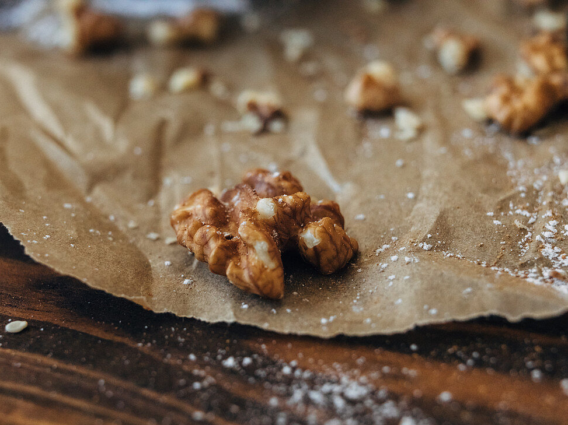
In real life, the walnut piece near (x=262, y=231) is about 0.030 meters long.
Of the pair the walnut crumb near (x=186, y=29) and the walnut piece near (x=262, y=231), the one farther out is the walnut crumb.
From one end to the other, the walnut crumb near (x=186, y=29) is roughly 0.019 meters.
